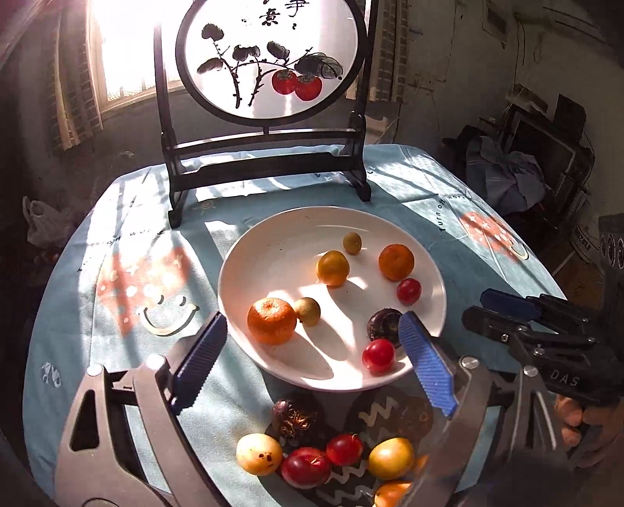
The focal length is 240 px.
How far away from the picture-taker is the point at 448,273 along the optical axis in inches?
11.50

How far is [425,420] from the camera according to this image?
169 millimetres

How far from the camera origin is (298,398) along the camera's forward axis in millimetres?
173

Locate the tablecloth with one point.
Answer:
(78, 312)

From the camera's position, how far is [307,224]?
34.6cm

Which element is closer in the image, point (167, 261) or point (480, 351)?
point (480, 351)

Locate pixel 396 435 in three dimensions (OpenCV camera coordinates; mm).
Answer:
(78, 175, 162)

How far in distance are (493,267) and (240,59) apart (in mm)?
518

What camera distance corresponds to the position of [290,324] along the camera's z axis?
0.21m

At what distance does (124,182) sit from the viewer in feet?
1.48

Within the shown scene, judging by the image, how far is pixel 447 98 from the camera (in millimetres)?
963

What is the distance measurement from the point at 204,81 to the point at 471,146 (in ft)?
3.64

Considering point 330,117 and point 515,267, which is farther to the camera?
point 330,117

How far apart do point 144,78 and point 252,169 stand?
806mm

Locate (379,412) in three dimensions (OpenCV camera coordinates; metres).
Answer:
(0.062, 0.153, 0.178)

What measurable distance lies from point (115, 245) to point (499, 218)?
30.10 inches

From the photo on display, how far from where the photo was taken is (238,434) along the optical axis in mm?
158

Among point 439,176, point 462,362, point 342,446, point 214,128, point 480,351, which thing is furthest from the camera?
point 214,128

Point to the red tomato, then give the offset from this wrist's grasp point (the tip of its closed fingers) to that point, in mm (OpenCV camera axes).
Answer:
[377,355], offset (54, 53, 47)

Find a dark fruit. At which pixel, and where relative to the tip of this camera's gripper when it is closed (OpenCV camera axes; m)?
(384, 327), offset (0.071, 0.042, 0.086)
